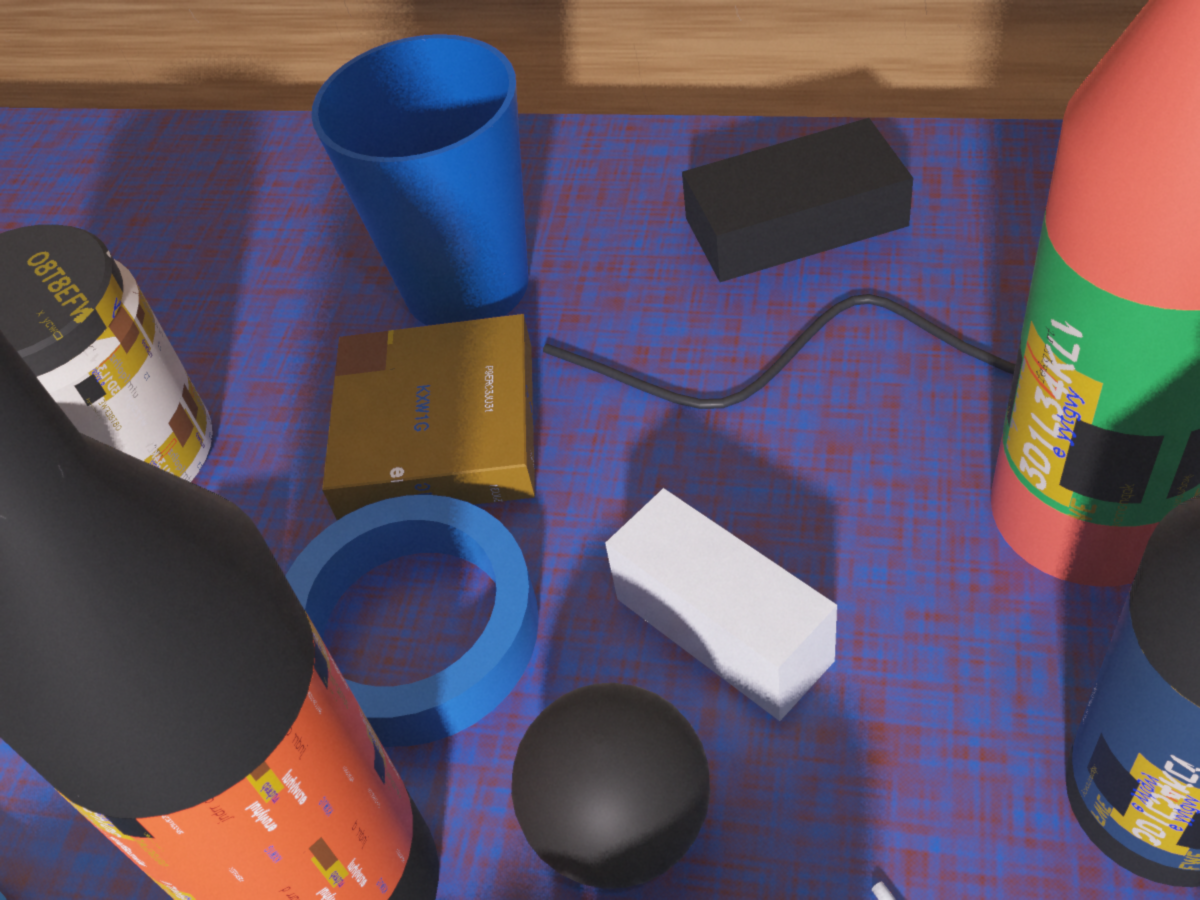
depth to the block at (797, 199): 0.604 m
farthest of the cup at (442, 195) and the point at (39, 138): the point at (39, 138)
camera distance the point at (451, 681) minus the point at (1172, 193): 0.123 m
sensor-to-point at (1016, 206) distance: 0.627 m
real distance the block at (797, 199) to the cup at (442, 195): 0.172 m
